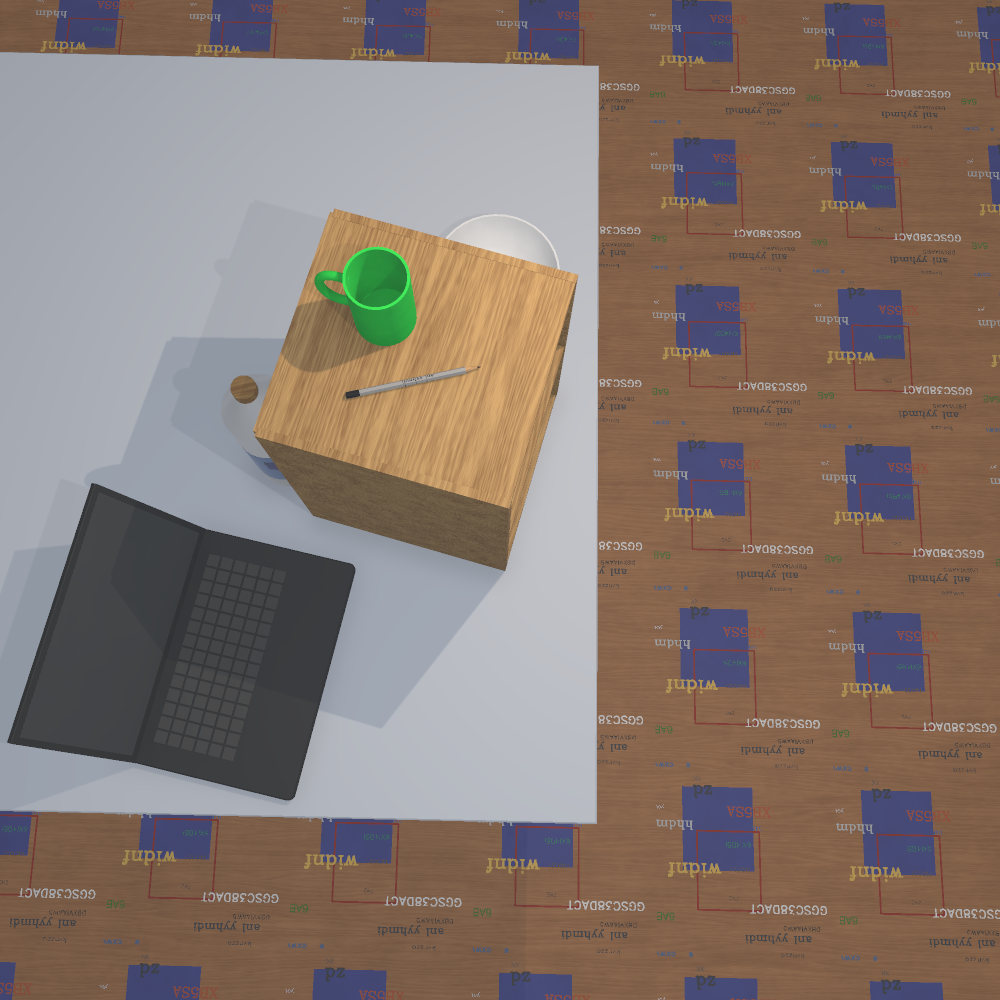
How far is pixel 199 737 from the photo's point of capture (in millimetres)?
1541

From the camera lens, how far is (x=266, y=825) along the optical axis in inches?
84.98

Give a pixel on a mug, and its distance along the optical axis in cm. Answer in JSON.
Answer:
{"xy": [375, 288], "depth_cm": 125.1}

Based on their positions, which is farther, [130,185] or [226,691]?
[130,185]

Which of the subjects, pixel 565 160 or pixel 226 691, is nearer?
pixel 226 691

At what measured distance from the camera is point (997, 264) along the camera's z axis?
241.9 cm

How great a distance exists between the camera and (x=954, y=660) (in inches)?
87.99

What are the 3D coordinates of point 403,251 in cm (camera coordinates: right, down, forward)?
(-10.7, -27.5, 127.0)

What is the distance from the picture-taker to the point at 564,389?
166.6 cm

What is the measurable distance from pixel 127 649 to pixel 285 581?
0.739 feet

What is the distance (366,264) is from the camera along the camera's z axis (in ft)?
3.895

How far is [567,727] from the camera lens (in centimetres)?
156.0

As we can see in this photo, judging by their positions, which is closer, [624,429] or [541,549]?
[541,549]

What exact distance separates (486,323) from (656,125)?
1.425m

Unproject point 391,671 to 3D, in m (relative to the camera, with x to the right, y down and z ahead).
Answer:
(-0.149, 0.236, 1.575)

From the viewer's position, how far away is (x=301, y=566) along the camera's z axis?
159.4 centimetres

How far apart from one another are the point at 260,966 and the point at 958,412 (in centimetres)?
174.0

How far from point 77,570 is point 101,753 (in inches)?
9.74
